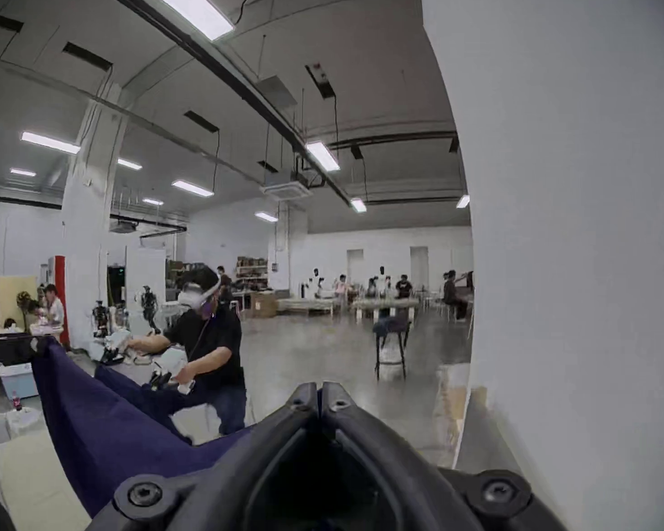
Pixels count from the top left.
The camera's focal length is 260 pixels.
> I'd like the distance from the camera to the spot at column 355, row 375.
316cm.
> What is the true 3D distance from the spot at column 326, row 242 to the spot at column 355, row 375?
605cm.
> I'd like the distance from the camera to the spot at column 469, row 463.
59cm.
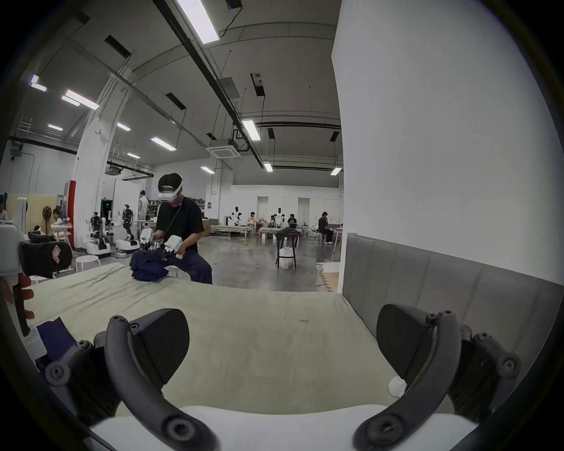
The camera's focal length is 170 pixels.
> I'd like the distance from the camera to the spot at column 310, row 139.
801cm.
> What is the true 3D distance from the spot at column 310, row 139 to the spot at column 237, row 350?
922cm.
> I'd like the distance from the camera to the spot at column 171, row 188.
116cm.
